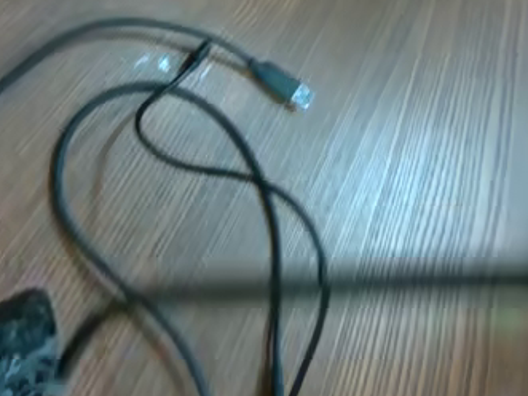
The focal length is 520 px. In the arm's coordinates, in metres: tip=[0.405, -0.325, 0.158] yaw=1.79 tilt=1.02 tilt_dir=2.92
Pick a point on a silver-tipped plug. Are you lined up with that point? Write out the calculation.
Silver-tipped plug: pixel (287, 90)
Spot straight below the gripper: (80, 345)
Offset right in the picture: about 0.098 m
Offset up in the picture: about 0.156 m
Picture right, in the arm's axes = (cos(yaw), sin(yaw)) = (cos(1.79), sin(1.79)) = (-0.217, 0.976)
Picture up, in the arm's axes = (-sin(yaw), cos(yaw)) = (-0.976, -0.217)
Move = offset right * picture right + offset up * picture up = 0.098 * (-0.217, 0.976) + 0.156 * (-0.976, -0.217) = (-0.174, 0.062) m
Goal = tip + move = (0.405, -0.325) + (-0.174, 0.062) = (0.231, -0.263) m
Length of the move = sqrt((-0.174)^2 + 0.062^2) = 0.185 m
Lined up (within 0.02 m)? 0.185 >= 0.02, so no
